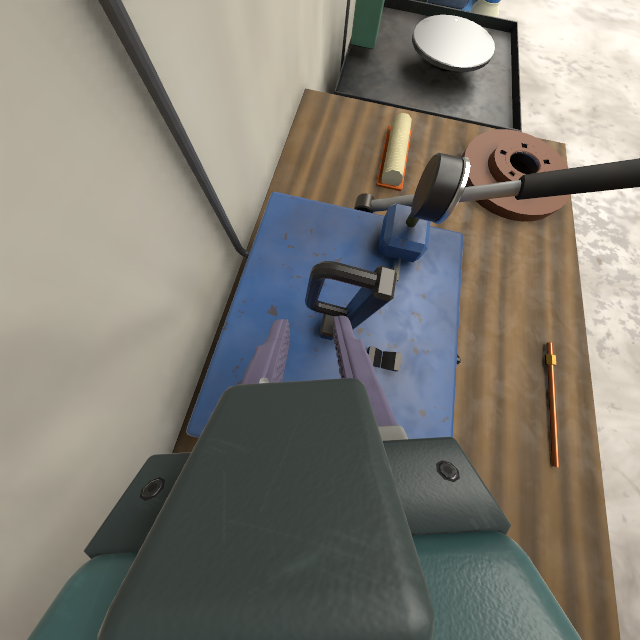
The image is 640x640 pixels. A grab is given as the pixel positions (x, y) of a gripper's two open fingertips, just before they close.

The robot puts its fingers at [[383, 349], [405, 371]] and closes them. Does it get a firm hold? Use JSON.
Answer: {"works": false, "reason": "slips"}

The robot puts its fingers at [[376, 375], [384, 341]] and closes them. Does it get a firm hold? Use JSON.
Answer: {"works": false, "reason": "slips"}

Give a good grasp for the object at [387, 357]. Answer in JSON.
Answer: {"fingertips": [[389, 382], [395, 341]]}

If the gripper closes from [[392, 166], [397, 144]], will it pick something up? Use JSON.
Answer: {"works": false, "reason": "too_narrow"}

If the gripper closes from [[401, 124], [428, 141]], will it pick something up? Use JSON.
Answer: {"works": false, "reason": "slips"}

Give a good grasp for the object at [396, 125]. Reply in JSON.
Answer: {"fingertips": [[381, 148], [408, 162]]}

